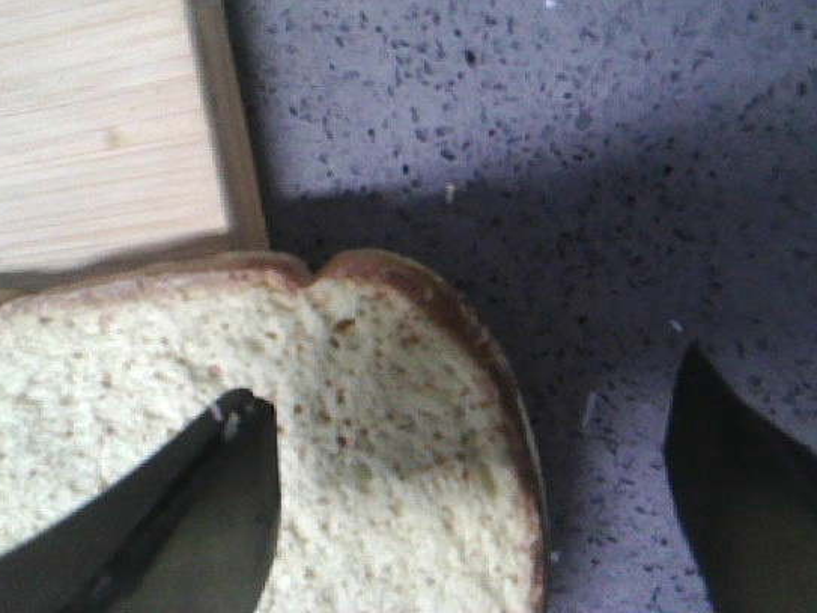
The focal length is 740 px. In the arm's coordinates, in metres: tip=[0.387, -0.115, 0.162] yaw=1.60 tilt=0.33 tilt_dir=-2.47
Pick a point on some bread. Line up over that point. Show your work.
Bread: at (416, 508)
Spot straight below the gripper: (493, 395)
Offset right in the image ≈ -0.016 m
Offset up in the image ≈ -0.023 m
Image right, in the arm's axes = (cos(yaw), sin(yaw)) = (cos(1.60), sin(1.60)) = (-0.029, 1.000)
Image up, in the arm's axes = (-sin(yaw), cos(yaw)) = (-1.000, -0.029)
Move = offset right · image right + offset up · image up = -0.016 · (-0.029, 1.000) + (-0.023) · (-1.000, -0.029) = (0.023, -0.015) m
Goal = tip + move = (0.387, -0.115) + (0.023, -0.015) = (0.410, -0.130) m
Length of the move = √(0.023² + (-0.015)²) = 0.027 m
Lined up before moving (within 0.02 m)? 0.027 ≥ 0.02, so no
